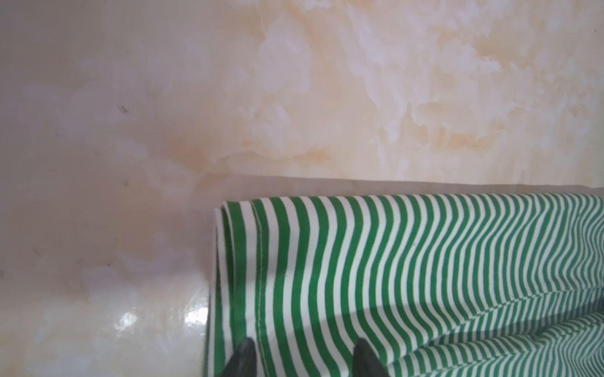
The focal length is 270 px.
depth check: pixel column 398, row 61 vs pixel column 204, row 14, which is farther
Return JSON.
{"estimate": "pixel column 398, row 61"}
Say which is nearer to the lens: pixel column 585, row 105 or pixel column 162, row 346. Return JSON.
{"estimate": "pixel column 162, row 346"}
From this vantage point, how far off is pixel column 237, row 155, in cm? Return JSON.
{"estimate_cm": 11.8}
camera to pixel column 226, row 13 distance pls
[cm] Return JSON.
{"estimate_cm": 10.9}
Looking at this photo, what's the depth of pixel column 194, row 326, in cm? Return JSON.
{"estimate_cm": 12.1}
